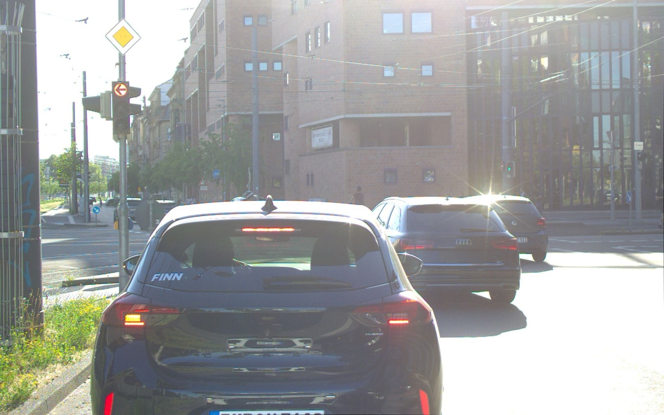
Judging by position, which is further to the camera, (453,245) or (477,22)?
(477,22)

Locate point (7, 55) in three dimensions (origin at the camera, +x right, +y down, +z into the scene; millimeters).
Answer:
(-2909, -1330, 10700)

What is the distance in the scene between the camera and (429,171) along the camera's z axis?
74.6 m

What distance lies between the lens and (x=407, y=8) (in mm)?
74519

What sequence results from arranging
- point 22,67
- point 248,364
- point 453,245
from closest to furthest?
1. point 248,364
2. point 22,67
3. point 453,245

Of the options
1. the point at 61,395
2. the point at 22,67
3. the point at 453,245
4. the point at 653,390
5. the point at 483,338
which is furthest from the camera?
the point at 453,245

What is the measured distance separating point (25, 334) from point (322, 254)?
17.1 feet

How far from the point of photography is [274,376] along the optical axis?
5303mm

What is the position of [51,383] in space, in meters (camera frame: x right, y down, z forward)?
(-2.06, 1.32, 8.75)

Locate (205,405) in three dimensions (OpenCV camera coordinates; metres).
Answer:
(-0.55, 0.88, 5.20)

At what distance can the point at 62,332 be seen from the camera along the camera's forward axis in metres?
11.8

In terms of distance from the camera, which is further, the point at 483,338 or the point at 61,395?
the point at 483,338

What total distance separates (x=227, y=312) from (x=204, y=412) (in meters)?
0.45

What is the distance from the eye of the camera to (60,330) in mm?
12019

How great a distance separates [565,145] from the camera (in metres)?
78.8

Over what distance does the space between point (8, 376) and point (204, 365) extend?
3.70 metres

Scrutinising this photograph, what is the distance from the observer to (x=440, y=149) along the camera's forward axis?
74.5m

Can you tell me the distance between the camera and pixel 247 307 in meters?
5.35

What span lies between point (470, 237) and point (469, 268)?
386mm

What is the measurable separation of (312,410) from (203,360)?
0.54m

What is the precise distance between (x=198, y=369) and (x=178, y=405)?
18 cm

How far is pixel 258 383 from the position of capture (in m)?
5.19

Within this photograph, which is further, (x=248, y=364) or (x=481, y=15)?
(x=481, y=15)
